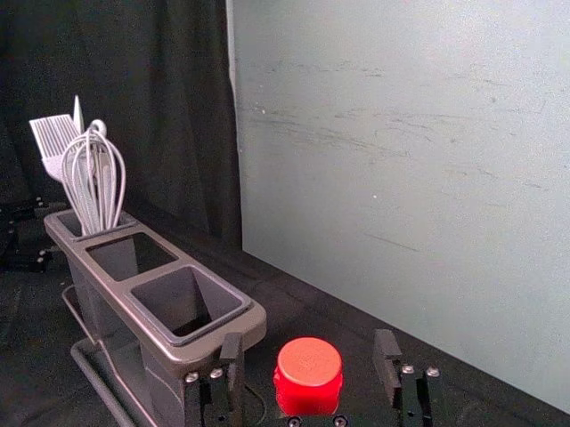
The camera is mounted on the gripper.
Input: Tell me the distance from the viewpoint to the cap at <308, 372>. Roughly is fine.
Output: Around 15 centimetres.
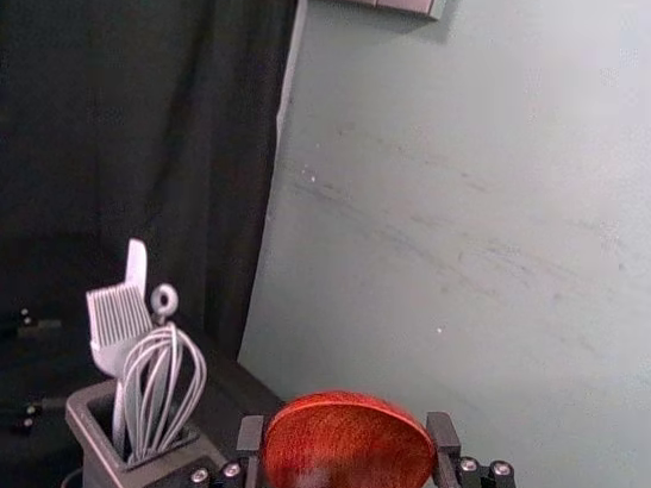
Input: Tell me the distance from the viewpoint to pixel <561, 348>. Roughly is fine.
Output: Around 65 centimetres.
